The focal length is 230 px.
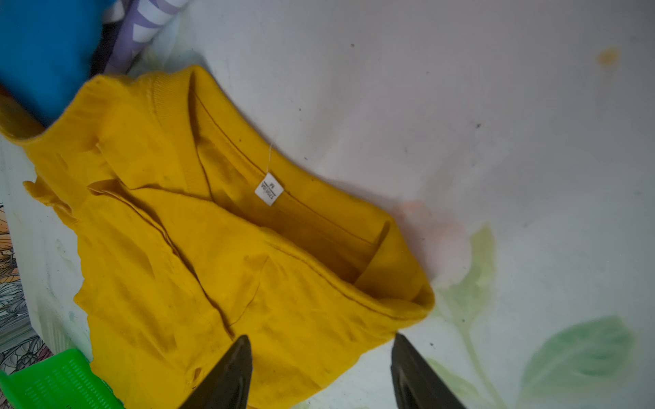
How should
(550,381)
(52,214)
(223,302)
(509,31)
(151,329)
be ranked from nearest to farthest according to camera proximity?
(509,31) < (550,381) < (223,302) < (151,329) < (52,214)

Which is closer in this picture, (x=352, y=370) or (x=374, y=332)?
(x=374, y=332)

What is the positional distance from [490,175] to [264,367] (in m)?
0.194

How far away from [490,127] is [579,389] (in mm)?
121

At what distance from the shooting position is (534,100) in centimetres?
8.2

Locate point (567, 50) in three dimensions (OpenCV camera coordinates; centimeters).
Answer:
(8.0, -5.1, 7.5)

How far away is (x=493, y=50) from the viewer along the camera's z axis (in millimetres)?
82

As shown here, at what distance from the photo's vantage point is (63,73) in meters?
0.137

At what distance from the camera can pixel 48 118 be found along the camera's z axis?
6.59 inches

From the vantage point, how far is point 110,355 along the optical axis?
16.01 inches

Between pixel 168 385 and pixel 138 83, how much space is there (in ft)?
1.192

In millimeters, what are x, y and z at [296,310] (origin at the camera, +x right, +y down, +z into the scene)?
(-16, 56, 146)

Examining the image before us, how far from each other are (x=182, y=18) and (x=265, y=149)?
85 mm

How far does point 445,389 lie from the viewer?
66mm

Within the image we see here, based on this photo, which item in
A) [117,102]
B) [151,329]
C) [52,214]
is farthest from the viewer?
[52,214]

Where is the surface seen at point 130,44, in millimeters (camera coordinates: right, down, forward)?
(-117, -99, 141)

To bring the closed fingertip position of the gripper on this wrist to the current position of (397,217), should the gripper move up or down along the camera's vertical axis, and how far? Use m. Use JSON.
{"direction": "up", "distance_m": 0.050}

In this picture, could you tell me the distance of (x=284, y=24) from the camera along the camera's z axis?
0.359 ft

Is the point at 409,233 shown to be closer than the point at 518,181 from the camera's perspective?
No

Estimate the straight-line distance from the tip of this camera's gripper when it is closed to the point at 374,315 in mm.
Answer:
31

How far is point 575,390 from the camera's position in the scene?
0.349 feet

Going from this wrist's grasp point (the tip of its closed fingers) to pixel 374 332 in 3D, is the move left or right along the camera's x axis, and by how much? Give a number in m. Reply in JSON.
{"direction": "right", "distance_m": 0.029}

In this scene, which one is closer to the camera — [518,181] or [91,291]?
[518,181]

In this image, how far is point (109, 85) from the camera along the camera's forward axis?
0.132m

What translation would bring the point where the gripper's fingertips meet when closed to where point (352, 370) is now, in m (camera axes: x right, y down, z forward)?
(0.023, 0.053, 0.070)

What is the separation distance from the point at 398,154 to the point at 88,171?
0.911 ft
